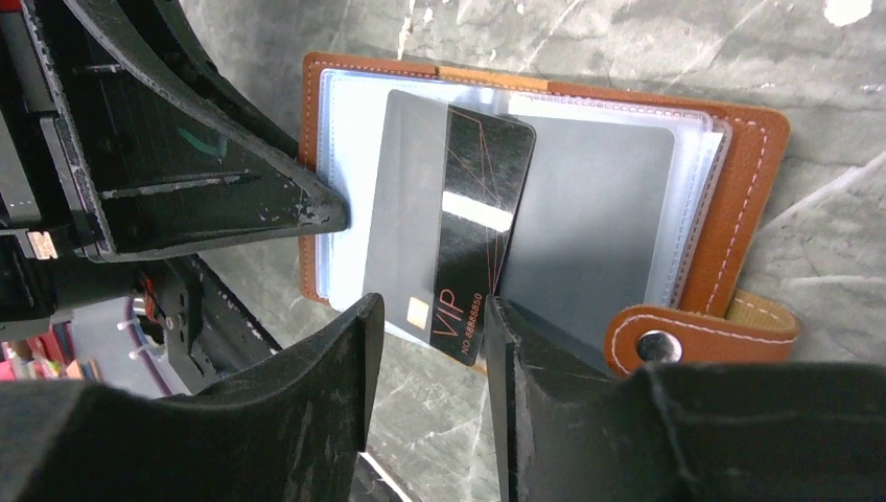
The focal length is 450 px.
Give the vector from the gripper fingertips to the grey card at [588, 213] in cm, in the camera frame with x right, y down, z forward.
(4.3, -2.8, -2.7)

